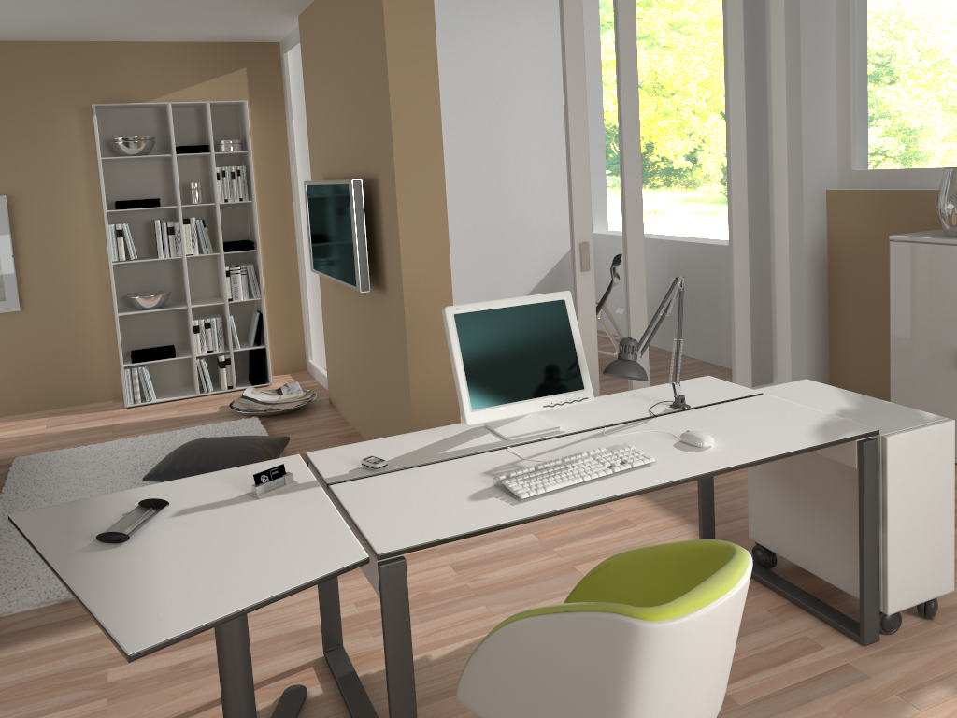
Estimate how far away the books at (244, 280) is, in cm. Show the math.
Opposite edges: (244, 265), (244, 300)
True size ≈ 26.2 cm
Size in pixels = 300 − 265 = 35 px
Focal length ≈ 820 px
Depth = focal length × true size ÷ size in pixels = 820 × 26.2 ÷ 35 = 613.8 cm
